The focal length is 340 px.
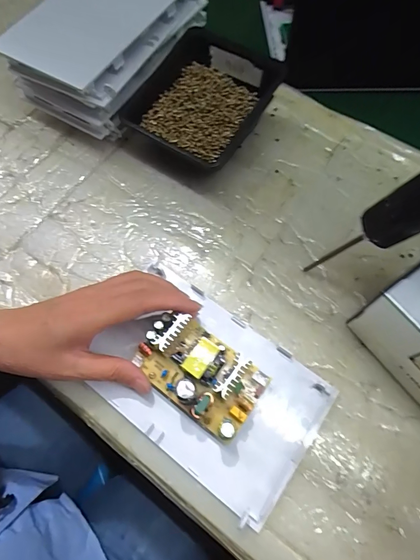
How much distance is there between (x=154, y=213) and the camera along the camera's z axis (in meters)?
0.358

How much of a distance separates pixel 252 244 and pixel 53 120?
0.271m

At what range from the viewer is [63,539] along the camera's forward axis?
1.171 ft

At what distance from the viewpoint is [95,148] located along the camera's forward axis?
394 millimetres

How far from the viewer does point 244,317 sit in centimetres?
30.6

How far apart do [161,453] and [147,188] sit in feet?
0.848

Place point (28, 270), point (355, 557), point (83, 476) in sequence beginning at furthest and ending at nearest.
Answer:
point (83, 476) > point (28, 270) > point (355, 557)

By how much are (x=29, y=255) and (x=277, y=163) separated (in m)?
0.278

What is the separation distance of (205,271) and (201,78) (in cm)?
22.6

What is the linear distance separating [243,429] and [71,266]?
213 millimetres

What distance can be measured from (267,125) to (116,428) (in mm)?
361

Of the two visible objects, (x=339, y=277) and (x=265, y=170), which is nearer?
(x=339, y=277)

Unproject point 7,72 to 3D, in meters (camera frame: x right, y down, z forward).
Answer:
(-0.261, -0.267, 0.442)

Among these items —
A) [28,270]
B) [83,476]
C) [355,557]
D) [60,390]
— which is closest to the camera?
[355,557]

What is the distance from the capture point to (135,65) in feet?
1.214

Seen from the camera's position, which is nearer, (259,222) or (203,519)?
(203,519)

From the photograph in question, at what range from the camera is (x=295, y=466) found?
0.849 feet

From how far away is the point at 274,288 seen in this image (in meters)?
0.322

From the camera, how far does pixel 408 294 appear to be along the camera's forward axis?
0.778 feet

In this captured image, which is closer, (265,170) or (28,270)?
(28,270)

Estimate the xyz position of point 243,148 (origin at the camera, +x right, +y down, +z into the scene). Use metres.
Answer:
(0.038, -0.151, 0.391)

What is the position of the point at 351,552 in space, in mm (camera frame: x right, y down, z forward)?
(99, 190, 237)

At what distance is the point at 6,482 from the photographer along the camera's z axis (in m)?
0.366
